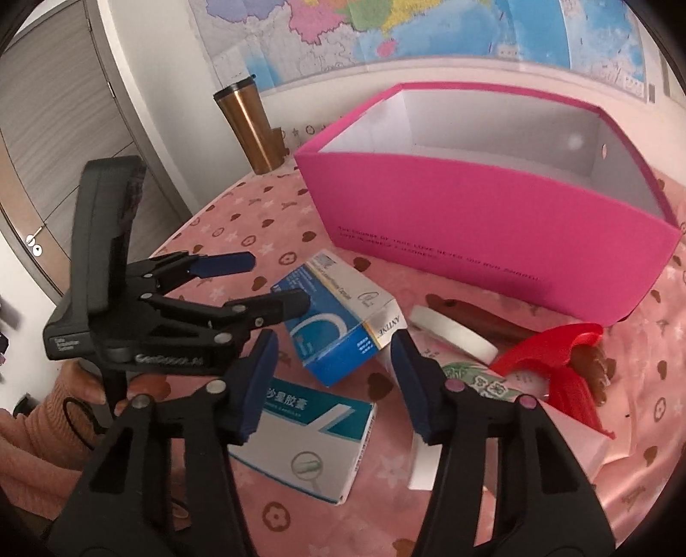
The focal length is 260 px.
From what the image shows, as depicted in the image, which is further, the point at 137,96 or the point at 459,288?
the point at 137,96

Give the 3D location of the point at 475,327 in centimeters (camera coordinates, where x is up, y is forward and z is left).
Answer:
(-3.3, 15.9, -8.9)

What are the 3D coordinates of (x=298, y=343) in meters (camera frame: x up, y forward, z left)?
(-0.036, 0.143, 0.025)

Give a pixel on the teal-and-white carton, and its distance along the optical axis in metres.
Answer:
(309, 445), 0.128 metres

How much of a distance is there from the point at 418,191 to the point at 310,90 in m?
0.421

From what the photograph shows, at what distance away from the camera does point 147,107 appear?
32.15 inches

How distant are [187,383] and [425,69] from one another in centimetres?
48.7

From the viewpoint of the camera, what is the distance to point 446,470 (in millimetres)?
47

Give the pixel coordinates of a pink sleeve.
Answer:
(46, 432)

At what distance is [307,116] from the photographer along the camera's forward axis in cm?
47.2

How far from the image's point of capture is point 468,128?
0.958ft

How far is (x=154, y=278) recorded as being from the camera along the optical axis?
0.145 m

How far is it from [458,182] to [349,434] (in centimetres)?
15.4

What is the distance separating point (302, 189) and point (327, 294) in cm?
25.4

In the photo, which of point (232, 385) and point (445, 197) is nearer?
point (232, 385)

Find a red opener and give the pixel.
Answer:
[562, 364]

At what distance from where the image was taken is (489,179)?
0.119m

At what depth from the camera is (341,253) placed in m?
0.257

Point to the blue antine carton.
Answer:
(339, 317)

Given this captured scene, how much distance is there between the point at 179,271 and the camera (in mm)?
169

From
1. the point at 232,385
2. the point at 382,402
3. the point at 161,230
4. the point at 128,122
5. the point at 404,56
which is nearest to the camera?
the point at 232,385
